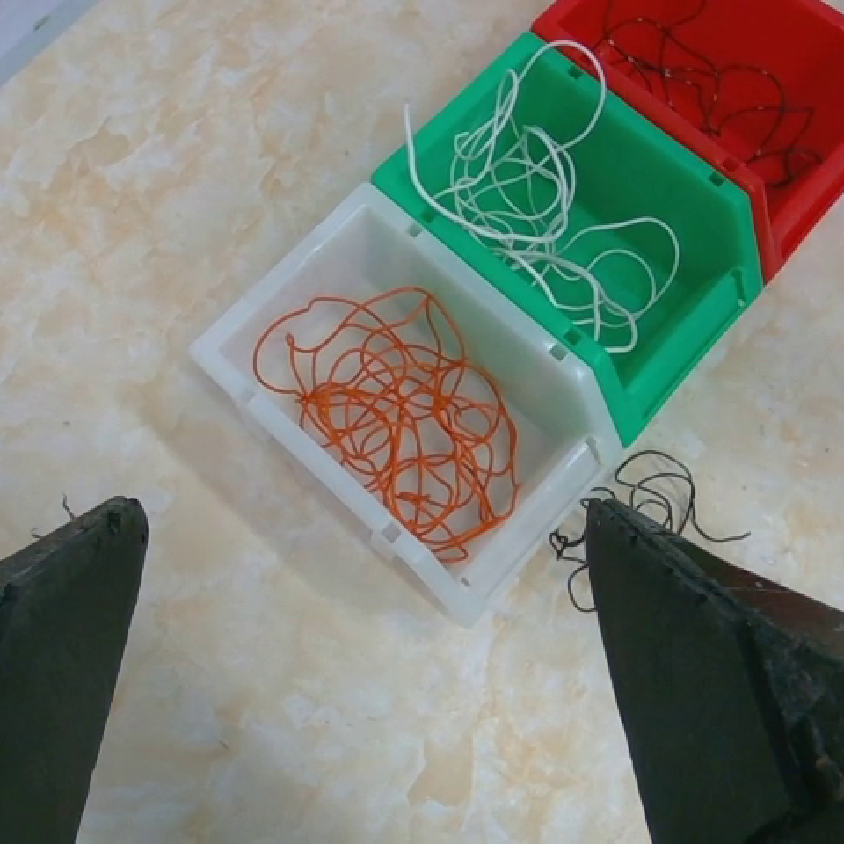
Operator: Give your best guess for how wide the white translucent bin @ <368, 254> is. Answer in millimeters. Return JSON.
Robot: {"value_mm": 120}
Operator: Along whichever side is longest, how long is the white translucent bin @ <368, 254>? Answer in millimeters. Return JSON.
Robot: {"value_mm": 182}
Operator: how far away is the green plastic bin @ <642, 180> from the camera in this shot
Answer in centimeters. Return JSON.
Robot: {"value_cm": 39.6}
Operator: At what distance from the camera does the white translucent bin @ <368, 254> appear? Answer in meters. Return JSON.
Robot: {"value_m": 0.392}
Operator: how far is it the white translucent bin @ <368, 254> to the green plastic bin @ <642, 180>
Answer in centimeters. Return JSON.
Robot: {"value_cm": 14.9}
